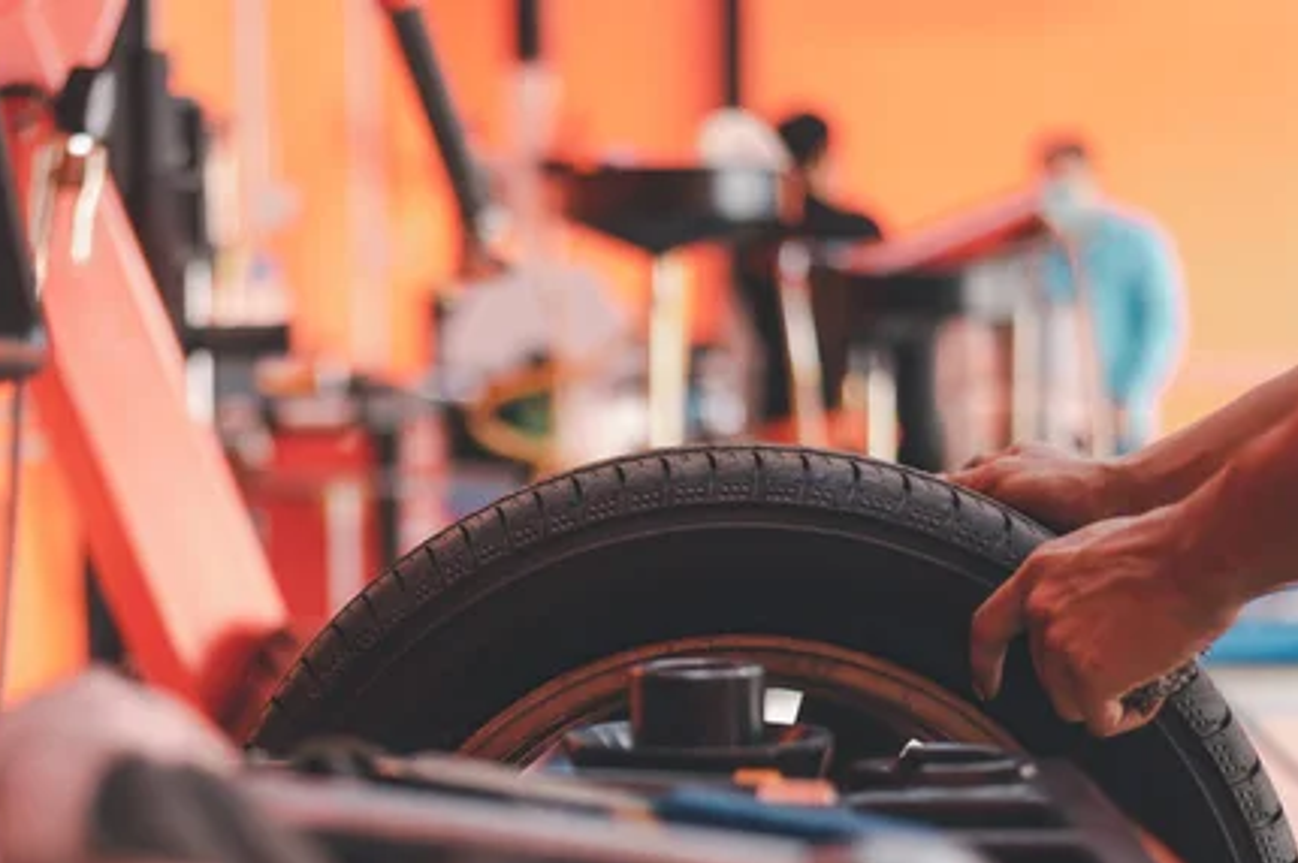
[INFO] camera depth of the wheel rim (feet): 6.3
